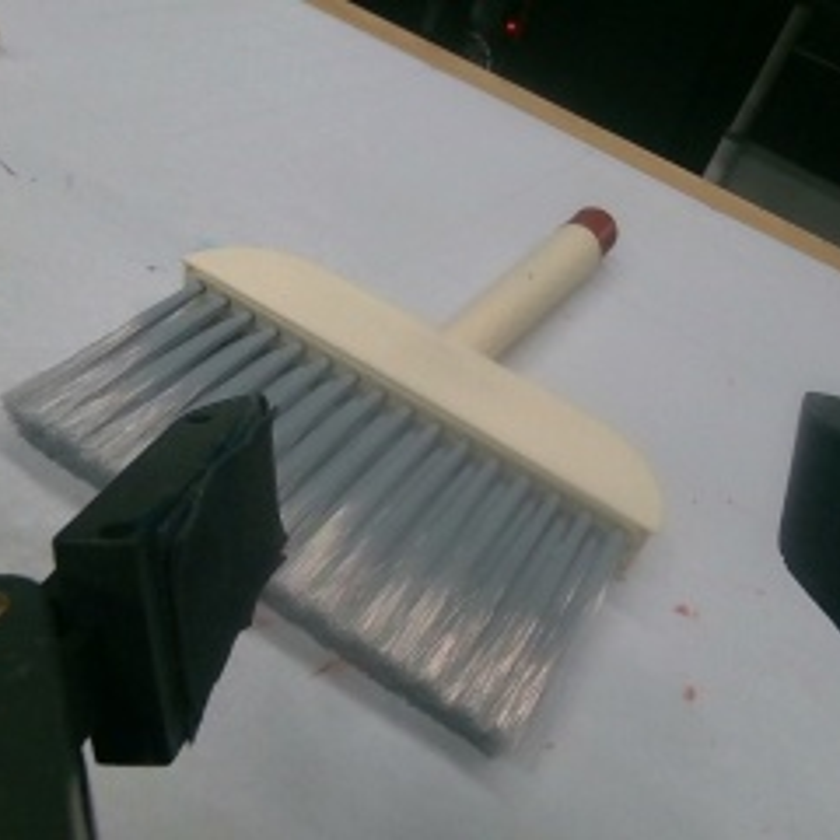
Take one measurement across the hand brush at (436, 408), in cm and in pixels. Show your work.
Real size ≈ 15.3 cm
Opposite edges: (209, 253), (634, 544)
Apparent size = √((634 - 209)² + (544 - 253)²) = 515 px
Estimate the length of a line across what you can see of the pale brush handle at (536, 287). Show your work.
Real size ≈ 2.1 cm
Opposite edges: (516, 263), (552, 306)
Apparent size = √((552 - 516)² + (306 - 263)²) = 56 px
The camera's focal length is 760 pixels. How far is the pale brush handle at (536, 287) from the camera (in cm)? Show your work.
Depth = focal length · real size / apparent size = 760 · 2.1 / 56 = 28.5 cm
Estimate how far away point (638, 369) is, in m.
0.297
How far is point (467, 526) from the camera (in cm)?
19.5
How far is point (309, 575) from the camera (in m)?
0.175
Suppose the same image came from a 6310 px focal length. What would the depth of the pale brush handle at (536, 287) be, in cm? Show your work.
Depth = focal length · real size / apparent size = 6310 · 2.1 / 56 = 236.6 cm
